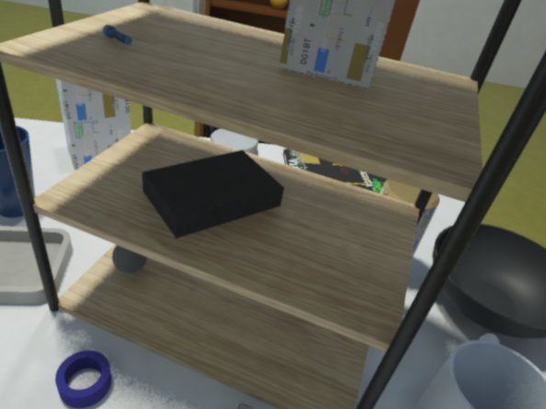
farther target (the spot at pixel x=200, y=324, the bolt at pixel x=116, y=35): spot at pixel x=200, y=324
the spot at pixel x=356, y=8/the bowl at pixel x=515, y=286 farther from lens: bowl at pixel x=515, y=286
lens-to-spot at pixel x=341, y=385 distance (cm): 42.3
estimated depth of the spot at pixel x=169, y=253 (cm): 34.3
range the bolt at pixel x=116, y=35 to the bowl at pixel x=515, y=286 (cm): 55.7
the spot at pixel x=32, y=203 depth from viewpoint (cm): 36.4
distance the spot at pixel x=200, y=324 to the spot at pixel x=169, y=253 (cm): 14.2
